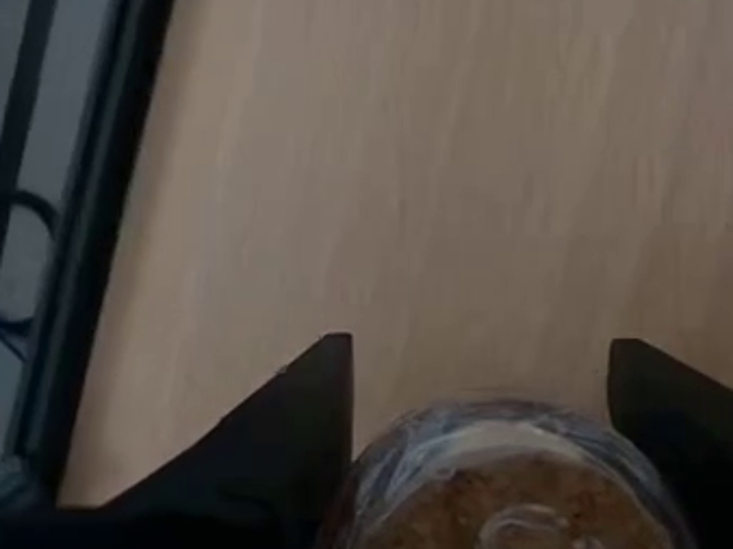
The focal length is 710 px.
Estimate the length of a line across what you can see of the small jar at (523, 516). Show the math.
Actual size ≈ 3.7 cm
Opposite edges: (328, 516), (684, 516)
Size in pixels = 684 − 328 = 356 px
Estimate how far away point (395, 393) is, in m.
0.142
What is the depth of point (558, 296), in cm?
13.2
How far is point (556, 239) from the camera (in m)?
0.132
